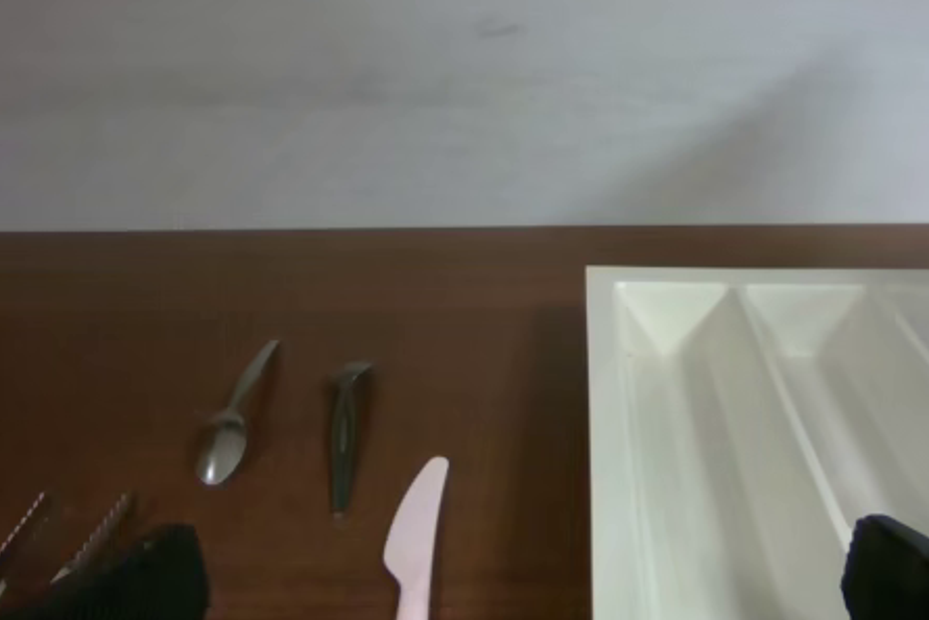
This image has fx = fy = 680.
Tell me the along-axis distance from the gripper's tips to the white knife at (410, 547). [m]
0.157
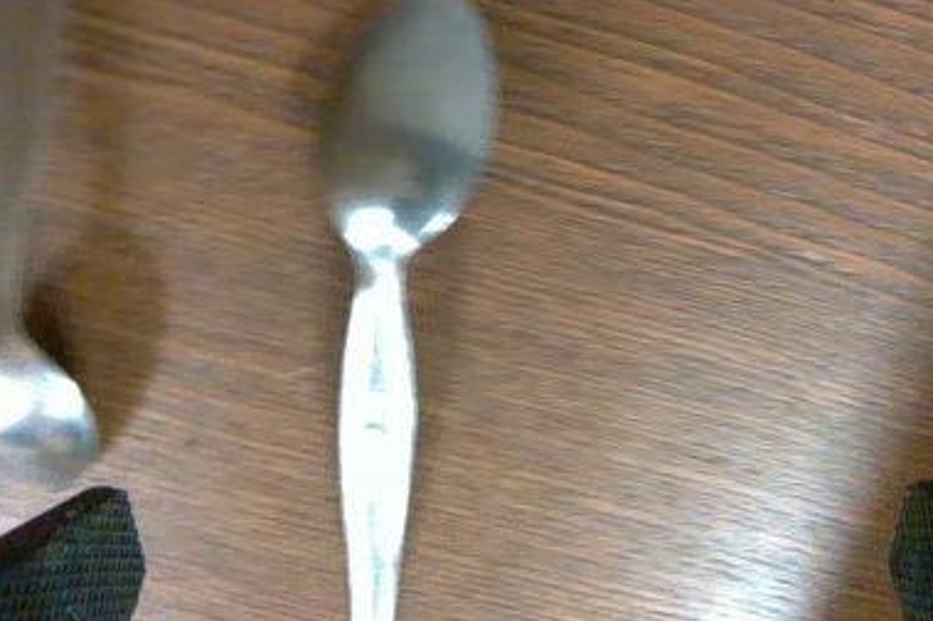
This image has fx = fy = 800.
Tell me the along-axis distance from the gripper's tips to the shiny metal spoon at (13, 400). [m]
0.039
